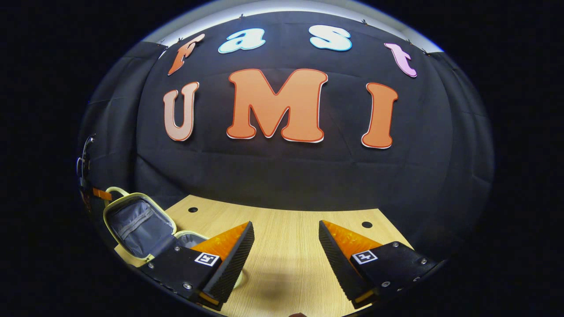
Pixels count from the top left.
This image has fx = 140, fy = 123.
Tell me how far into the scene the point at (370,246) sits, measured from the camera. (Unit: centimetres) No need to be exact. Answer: 8 cm
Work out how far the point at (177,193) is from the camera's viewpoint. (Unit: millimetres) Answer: 643 mm
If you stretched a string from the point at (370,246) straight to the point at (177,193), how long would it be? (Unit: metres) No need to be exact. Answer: 0.91 m
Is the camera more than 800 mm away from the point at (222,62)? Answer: no
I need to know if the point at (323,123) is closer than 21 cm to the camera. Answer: no
